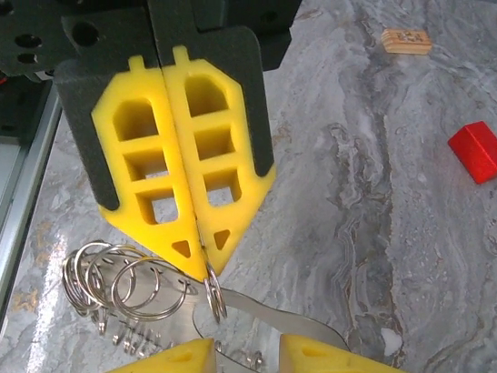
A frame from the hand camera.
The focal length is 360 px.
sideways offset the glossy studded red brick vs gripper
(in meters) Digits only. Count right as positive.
0.245
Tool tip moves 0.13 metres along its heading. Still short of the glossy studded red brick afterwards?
Yes
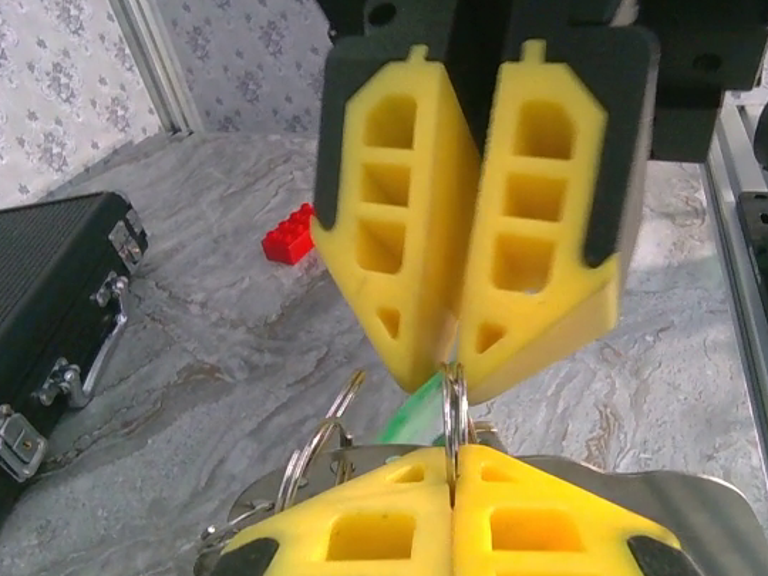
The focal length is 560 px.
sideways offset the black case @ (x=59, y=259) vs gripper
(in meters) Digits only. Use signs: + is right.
-0.279
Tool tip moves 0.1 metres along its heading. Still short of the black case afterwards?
Yes
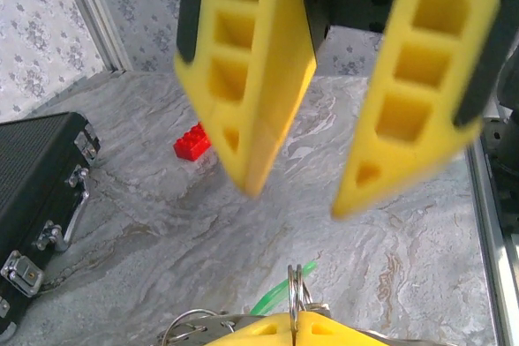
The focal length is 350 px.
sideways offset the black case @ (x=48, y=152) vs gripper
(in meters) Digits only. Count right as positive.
-0.275
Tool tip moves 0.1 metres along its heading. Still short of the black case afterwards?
Yes
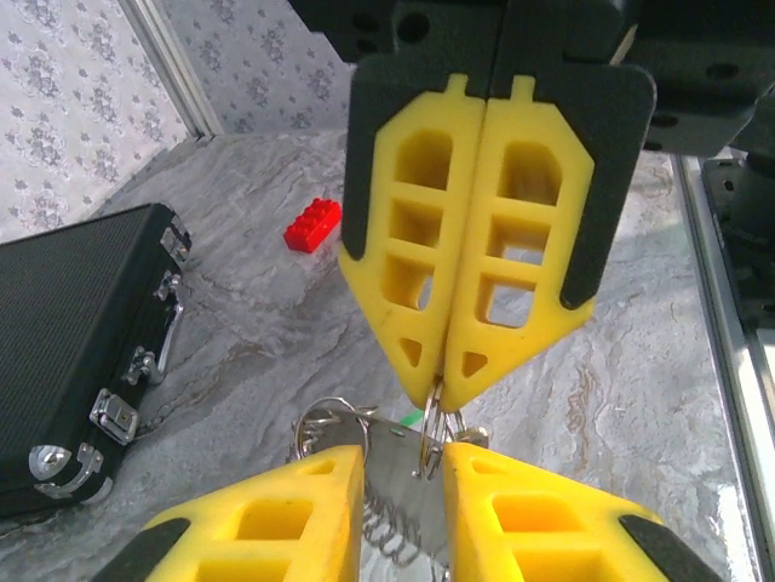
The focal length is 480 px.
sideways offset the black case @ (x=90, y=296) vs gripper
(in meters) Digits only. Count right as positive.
-0.259
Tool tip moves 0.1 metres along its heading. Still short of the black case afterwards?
Yes
